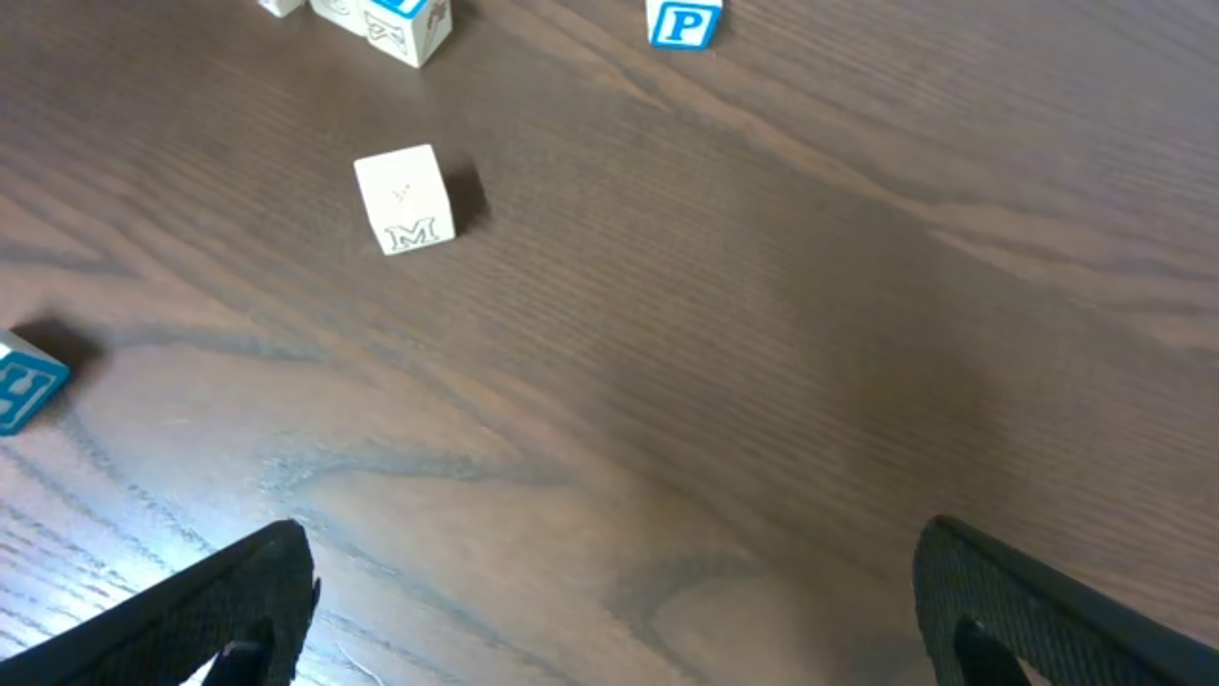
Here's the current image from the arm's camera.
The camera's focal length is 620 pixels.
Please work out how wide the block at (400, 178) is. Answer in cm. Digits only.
3.0

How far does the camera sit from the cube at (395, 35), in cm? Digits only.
27.4

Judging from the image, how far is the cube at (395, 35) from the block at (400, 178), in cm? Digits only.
8.3

